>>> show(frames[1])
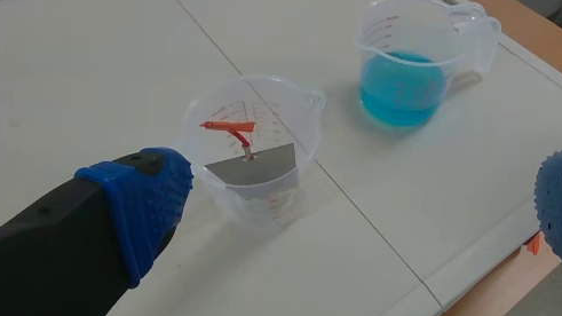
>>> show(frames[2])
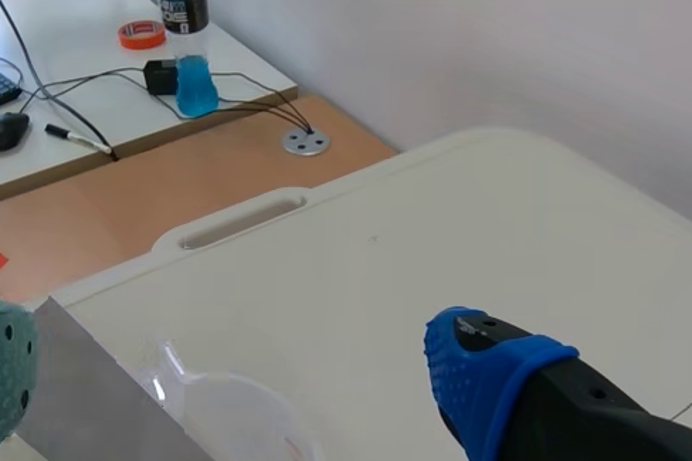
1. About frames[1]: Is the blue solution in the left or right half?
right
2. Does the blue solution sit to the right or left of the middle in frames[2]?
left
